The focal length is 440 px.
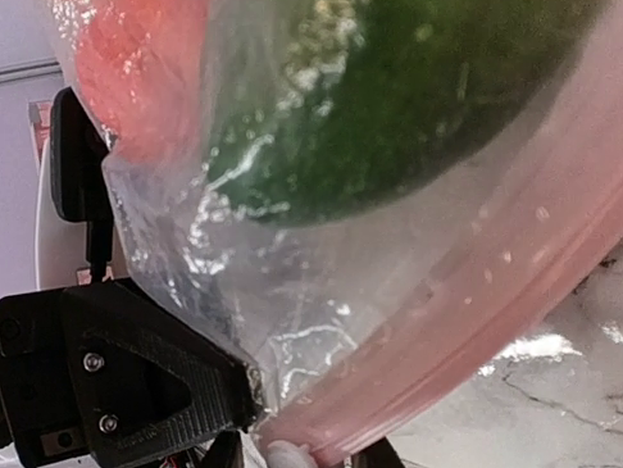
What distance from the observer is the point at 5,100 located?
753 millimetres

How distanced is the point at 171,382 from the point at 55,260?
72mm

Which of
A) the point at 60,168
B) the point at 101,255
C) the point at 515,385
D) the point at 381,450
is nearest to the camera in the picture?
the point at 381,450

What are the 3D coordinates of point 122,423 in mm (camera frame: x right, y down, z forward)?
(-60, 61, 124)

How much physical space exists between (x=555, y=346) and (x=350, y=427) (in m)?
0.056

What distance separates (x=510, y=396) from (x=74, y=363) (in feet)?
0.440

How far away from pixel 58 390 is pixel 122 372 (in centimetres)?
3.1

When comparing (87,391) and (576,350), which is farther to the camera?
(87,391)

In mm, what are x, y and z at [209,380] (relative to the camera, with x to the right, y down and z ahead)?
(-23, 33, 95)

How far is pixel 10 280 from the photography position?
698mm

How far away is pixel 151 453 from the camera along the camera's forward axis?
0.369 ft

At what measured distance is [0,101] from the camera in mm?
747

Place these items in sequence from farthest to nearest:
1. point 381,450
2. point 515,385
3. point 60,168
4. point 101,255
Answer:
point 101,255, point 60,168, point 515,385, point 381,450

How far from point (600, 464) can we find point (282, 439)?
8.4 centimetres

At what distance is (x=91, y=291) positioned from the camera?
12.4cm

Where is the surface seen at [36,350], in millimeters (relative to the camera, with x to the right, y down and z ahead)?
(-92, 40, 126)

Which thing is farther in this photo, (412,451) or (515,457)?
(412,451)

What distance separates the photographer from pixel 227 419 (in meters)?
0.093

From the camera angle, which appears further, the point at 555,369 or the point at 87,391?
the point at 87,391

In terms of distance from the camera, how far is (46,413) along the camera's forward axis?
0.127 metres

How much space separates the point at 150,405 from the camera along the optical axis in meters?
0.131

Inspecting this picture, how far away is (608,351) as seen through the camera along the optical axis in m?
0.084
